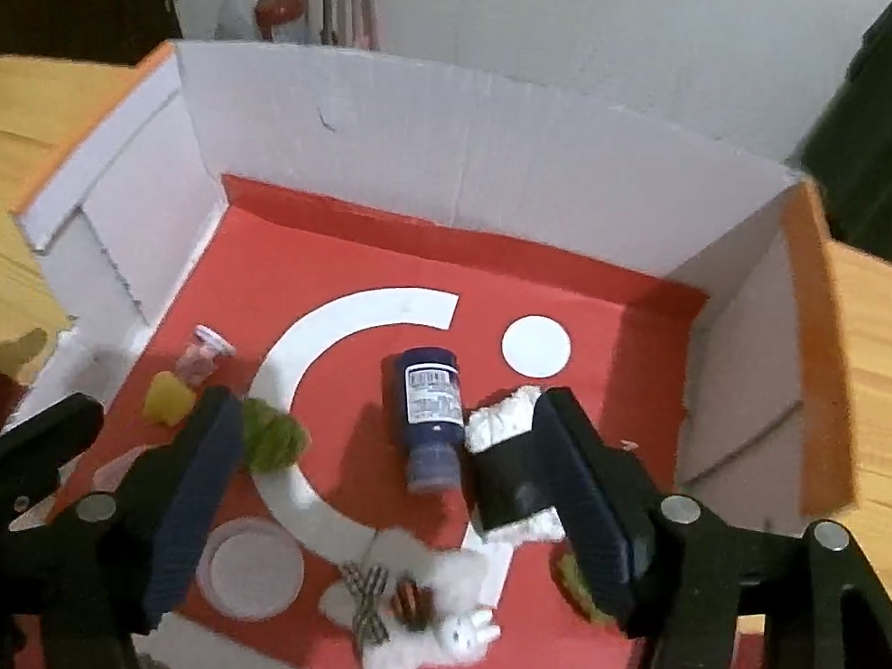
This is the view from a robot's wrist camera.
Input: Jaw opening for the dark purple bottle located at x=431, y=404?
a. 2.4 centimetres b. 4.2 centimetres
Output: a
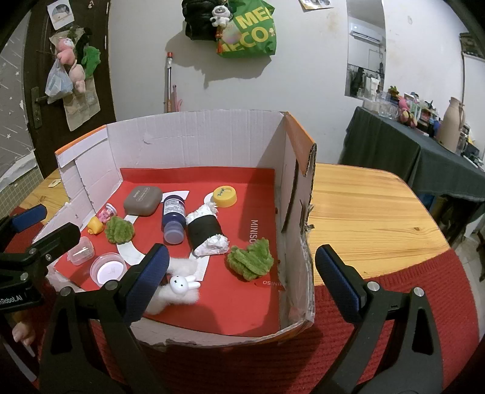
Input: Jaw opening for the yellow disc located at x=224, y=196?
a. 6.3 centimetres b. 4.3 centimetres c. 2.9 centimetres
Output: c
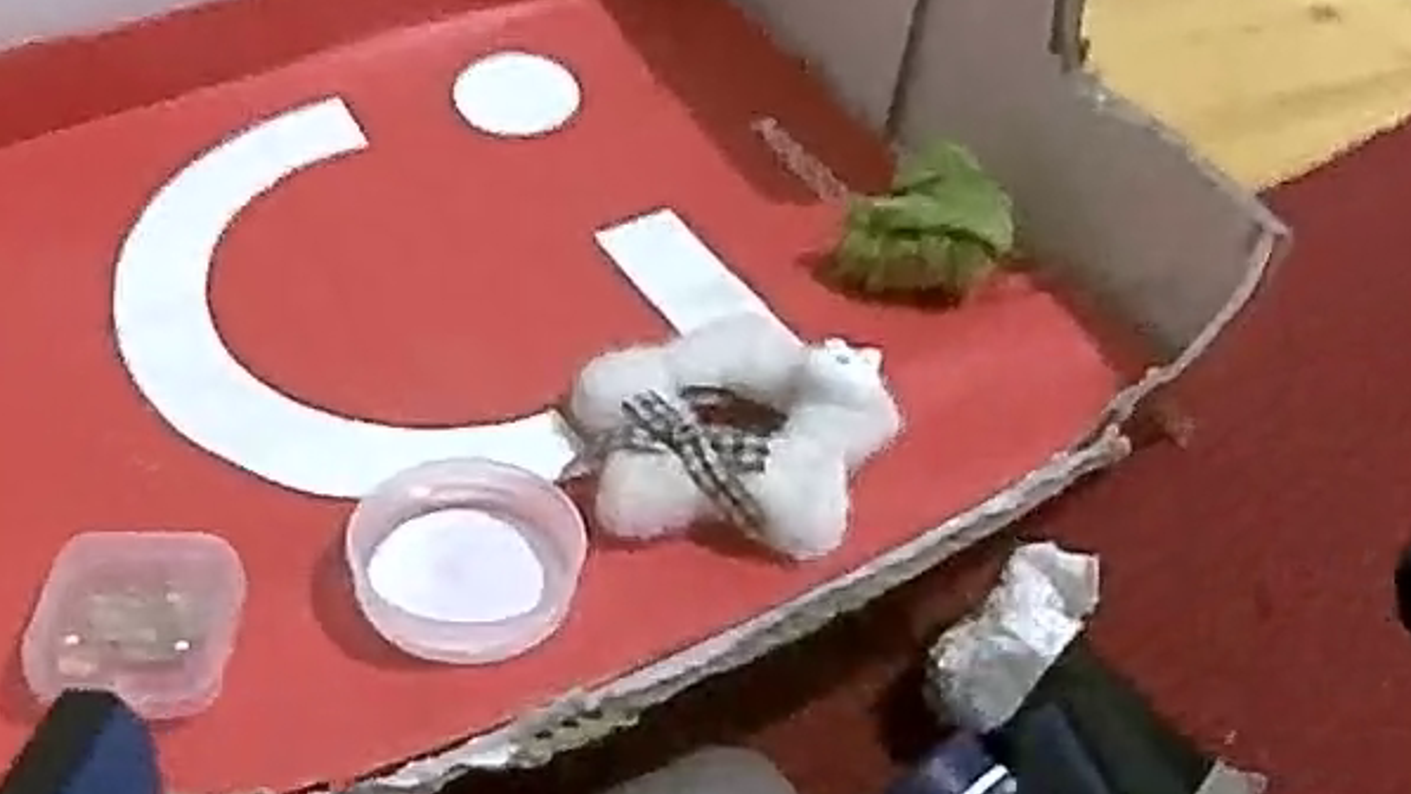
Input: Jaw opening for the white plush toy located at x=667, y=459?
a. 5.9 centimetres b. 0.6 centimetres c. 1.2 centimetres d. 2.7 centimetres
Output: a
